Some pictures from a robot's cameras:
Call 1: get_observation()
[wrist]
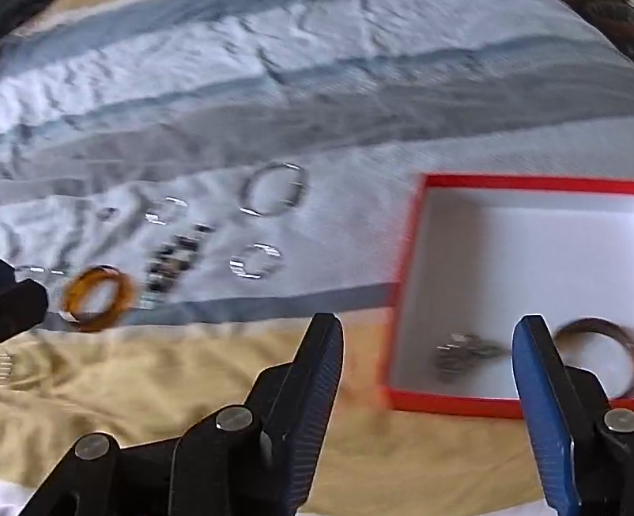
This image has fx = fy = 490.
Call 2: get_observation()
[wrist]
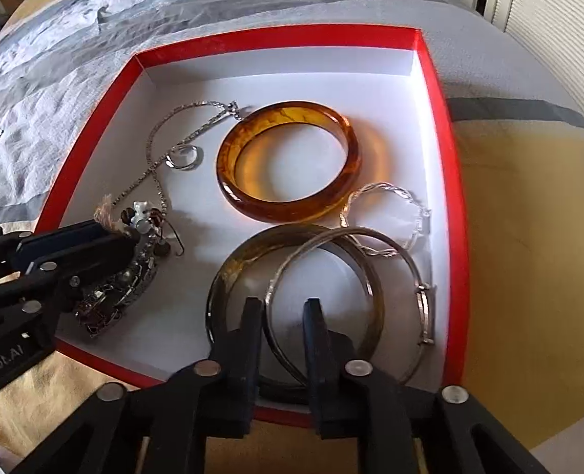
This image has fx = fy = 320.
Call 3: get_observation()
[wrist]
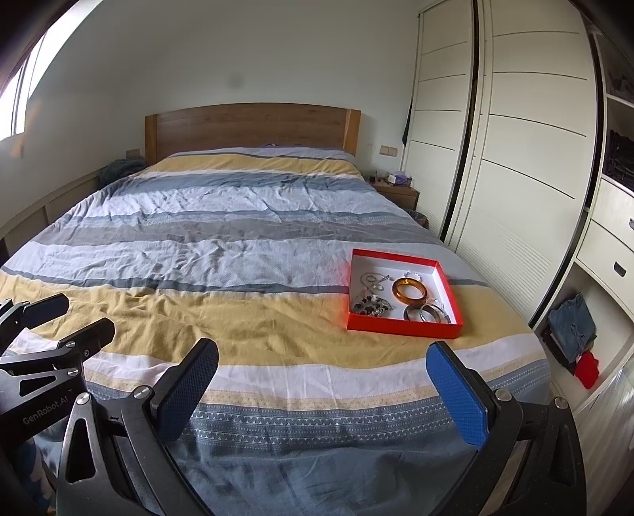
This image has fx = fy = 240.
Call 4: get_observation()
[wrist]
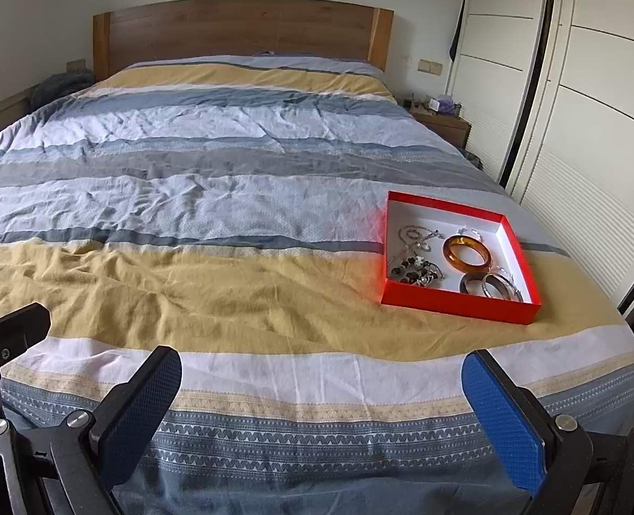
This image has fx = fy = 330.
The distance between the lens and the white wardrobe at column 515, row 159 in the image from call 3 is 87.2cm.
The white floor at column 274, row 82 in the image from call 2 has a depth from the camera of 19.4cm.
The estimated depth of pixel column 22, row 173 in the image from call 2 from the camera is 20.0cm.
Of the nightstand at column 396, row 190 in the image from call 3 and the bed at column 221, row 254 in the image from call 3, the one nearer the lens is the bed.
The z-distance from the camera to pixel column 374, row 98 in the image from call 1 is 59.1cm.
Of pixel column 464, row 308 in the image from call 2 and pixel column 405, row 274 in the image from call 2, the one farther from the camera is pixel column 405, row 274 in the image from call 2.
